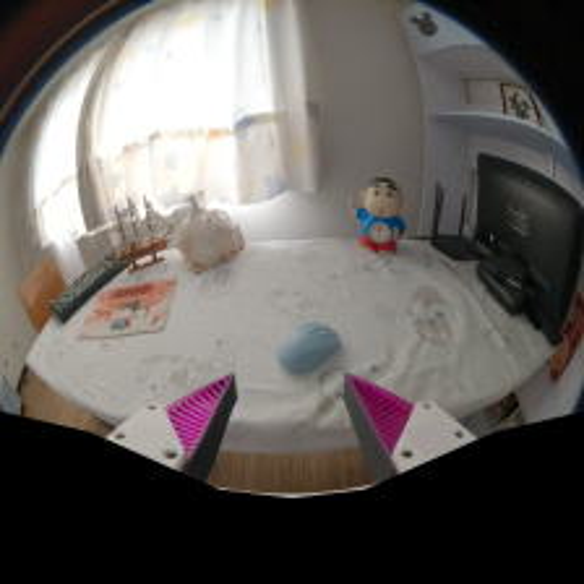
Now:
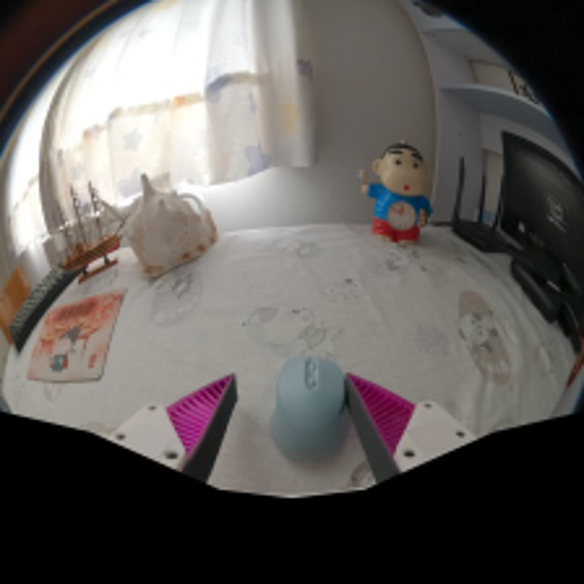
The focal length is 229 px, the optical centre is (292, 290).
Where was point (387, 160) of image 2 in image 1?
[369, 191]
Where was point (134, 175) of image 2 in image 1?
[173, 191]
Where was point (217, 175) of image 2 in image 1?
[244, 197]
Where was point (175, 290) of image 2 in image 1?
[217, 279]
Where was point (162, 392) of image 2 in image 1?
[212, 332]
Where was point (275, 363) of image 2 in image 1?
[281, 318]
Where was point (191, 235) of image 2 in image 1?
[227, 243]
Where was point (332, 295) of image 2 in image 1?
[321, 285]
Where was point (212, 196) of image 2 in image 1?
[239, 213]
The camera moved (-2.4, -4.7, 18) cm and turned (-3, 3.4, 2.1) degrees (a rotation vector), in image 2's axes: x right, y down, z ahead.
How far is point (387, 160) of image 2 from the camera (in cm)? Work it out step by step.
In image 1: (369, 191)
Lens distortion: too large to triangulate
Depth ~ 37.0 cm
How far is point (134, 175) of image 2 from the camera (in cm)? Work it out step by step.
In image 1: (173, 191)
Lens distortion: too large to triangulate
Depth ~ 53.3 cm
